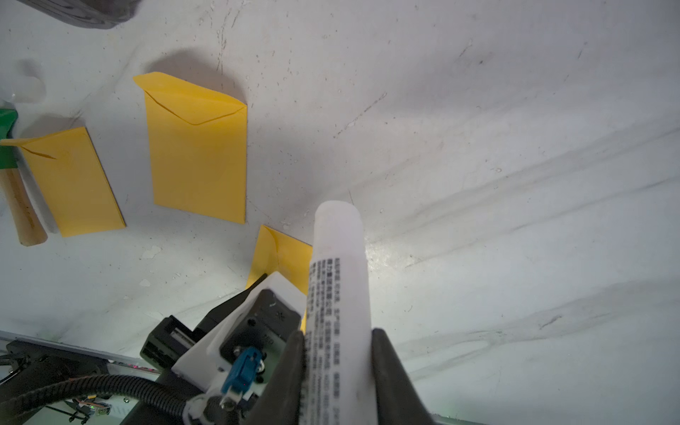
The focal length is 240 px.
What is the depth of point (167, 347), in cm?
16.3
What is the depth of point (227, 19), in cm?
20.1
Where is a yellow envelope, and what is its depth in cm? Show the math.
Position in the image: (197, 120)
Endpoints: (188, 211), (190, 83)
Size in pixels = sqrt((190 - 188)^2 + (211 - 83)^2) = 128 px
Real size ≈ 12.1 cm
Depth = focal length * real size / size in pixels = 240 * 12.1 / 128 = 22.7 cm
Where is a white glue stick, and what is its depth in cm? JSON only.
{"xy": [338, 384], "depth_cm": 6.8}
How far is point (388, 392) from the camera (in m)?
0.062
